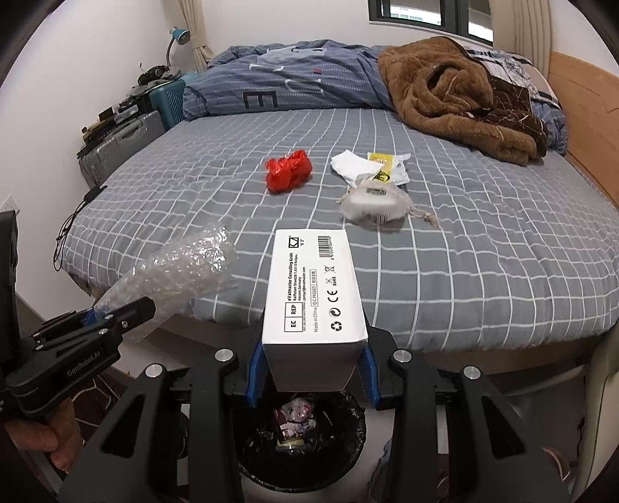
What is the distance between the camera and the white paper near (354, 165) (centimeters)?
About 42cm from the camera.

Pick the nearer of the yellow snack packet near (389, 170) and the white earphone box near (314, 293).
The white earphone box is the nearer one.

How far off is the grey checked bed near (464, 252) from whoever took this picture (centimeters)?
The grey checked bed near (464, 252) sits about 29cm away.

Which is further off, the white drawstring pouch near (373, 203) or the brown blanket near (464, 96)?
The brown blanket, I'd say.

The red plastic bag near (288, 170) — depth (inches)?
I'd say 15in.

